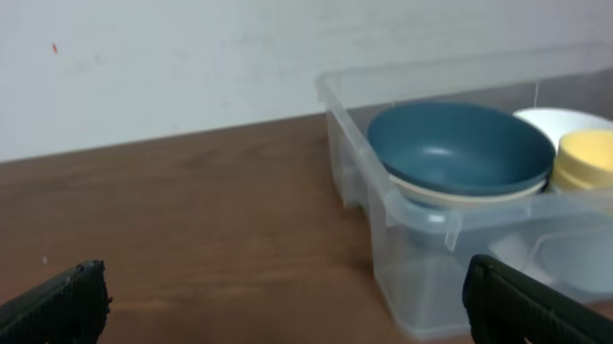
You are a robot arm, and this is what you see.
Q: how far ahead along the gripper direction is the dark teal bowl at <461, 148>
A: About 30.4 centimeters
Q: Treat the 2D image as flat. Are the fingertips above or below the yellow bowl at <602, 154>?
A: Below
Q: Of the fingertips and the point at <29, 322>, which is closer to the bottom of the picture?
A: The point at <29, 322>
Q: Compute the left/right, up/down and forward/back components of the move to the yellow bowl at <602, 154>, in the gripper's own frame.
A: Right: 24.4 centimeters, then down: 5.7 centimeters, then forward: 17.7 centimeters
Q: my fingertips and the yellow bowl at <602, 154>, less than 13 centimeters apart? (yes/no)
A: No
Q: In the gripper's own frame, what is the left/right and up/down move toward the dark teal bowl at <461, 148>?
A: Right: 20.7 centimeters, then down: 11.7 centimeters
